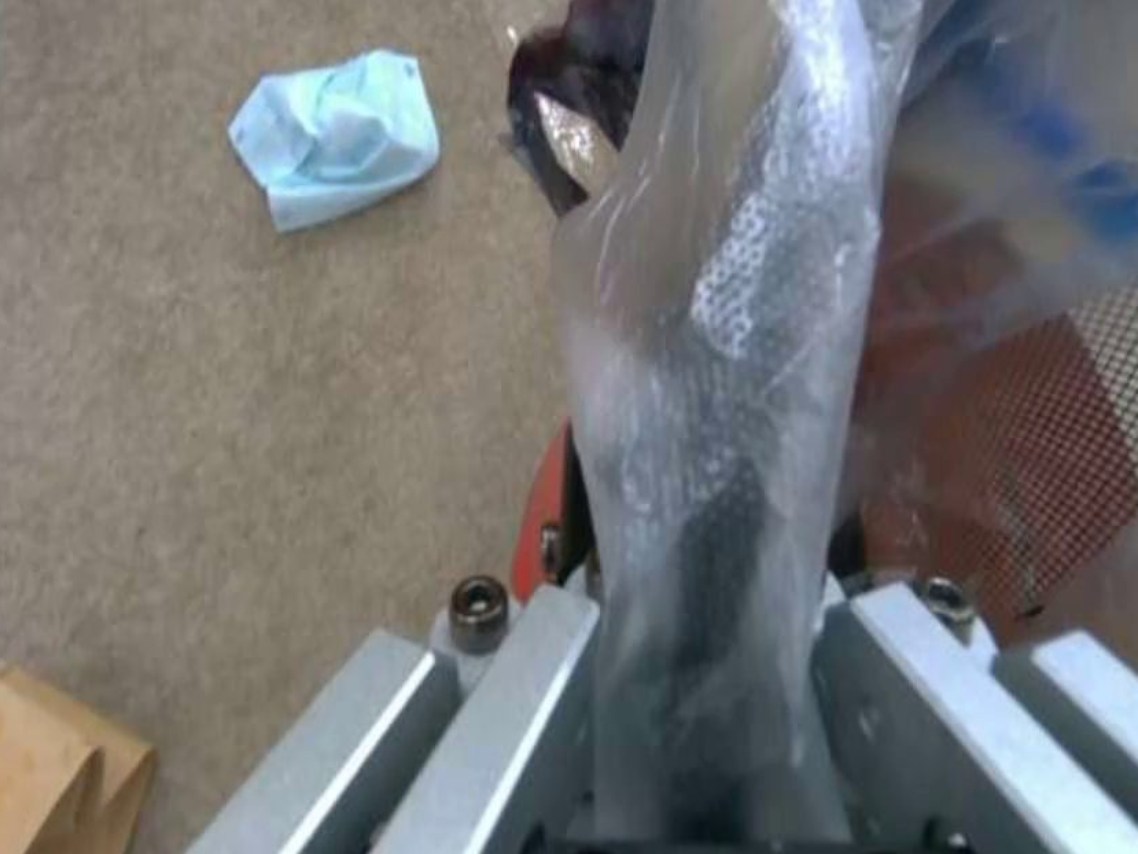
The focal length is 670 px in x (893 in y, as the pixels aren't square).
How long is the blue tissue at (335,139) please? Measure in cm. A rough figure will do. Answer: 12 cm.
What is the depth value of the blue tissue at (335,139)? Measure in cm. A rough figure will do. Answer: 40 cm.
